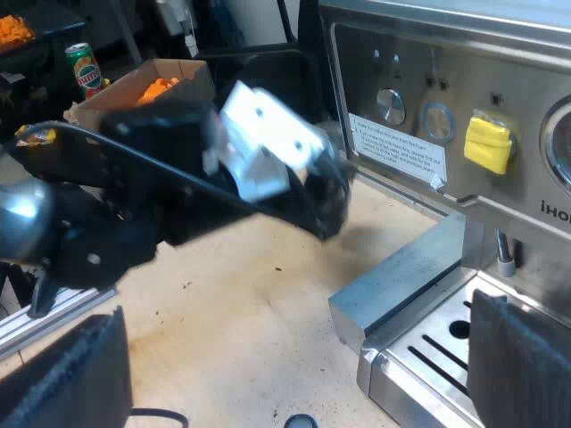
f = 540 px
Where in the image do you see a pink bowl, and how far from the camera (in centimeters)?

Not in view.

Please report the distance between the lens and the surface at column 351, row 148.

32.3 cm.

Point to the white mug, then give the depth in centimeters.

No white mug visible.

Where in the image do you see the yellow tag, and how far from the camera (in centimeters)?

column 487, row 143, 22.6 cm

